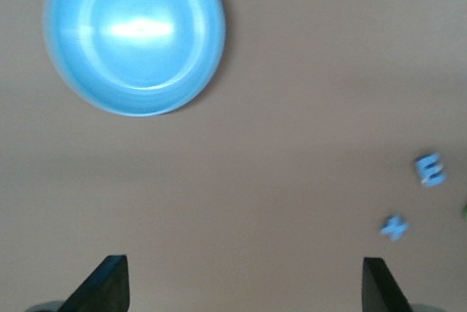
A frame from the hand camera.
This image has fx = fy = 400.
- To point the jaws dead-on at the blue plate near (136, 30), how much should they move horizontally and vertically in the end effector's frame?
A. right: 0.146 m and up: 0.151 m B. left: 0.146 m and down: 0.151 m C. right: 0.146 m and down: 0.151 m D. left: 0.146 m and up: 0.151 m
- D
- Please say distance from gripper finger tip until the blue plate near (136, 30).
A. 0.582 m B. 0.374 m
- B
